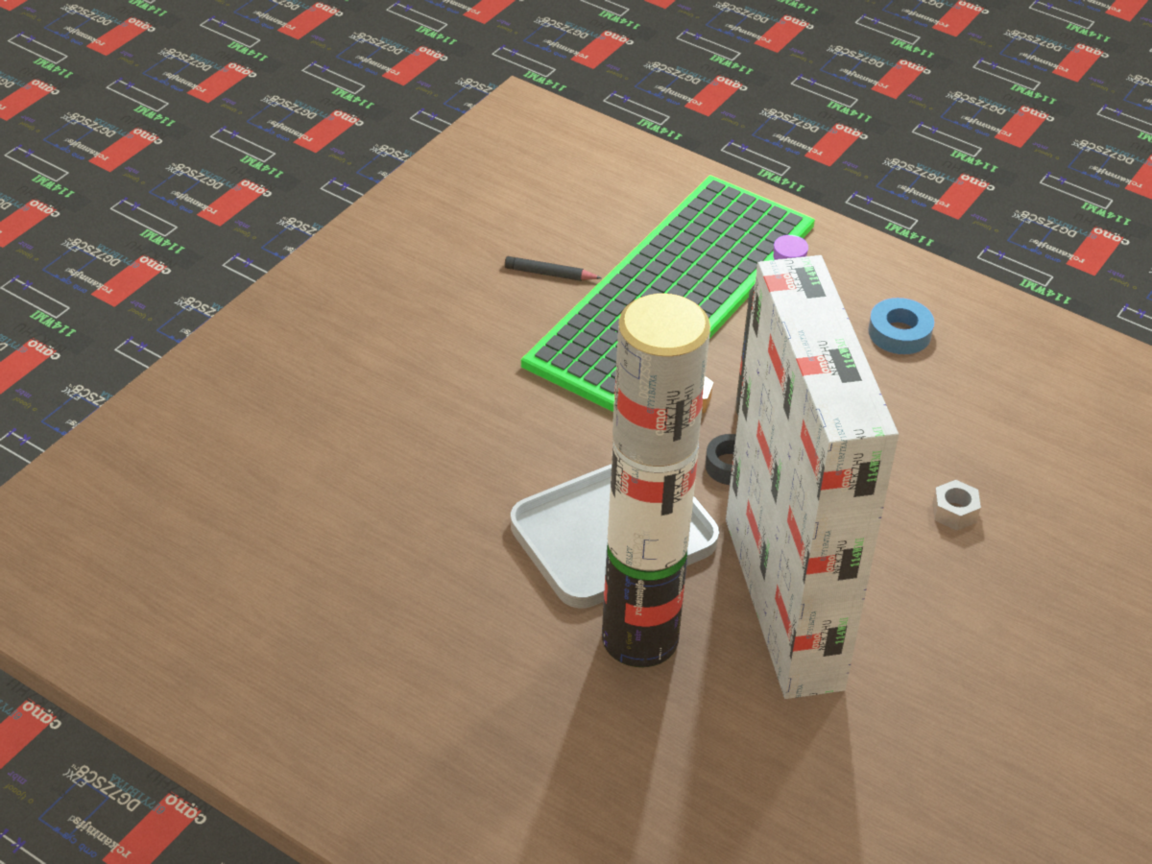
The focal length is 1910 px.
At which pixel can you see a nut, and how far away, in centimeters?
(953, 513), 171.8 centimeters

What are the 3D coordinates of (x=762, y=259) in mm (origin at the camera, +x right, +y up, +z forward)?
(192, 177, 1964)

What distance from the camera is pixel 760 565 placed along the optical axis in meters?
1.62

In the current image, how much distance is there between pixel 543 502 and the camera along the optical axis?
1.74m

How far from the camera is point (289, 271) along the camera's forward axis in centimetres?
195.8

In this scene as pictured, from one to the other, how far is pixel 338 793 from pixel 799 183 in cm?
199.6

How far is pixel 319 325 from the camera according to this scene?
190.0cm

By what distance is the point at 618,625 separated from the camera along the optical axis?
5.176 ft

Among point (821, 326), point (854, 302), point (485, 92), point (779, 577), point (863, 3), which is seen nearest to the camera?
point (821, 326)

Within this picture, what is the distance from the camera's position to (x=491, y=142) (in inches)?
83.46

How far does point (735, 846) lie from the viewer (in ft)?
4.89

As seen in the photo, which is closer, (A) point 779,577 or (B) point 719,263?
(A) point 779,577

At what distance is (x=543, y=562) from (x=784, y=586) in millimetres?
233

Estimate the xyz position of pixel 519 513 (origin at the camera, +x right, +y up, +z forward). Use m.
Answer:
(-0.051, -0.073, 1.725)

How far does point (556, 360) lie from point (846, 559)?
47.1 centimetres

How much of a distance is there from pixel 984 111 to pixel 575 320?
1.79 m

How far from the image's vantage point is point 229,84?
11.313ft

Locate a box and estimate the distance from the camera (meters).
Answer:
(807,474), 1.439 meters

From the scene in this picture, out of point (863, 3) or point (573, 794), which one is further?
point (863, 3)
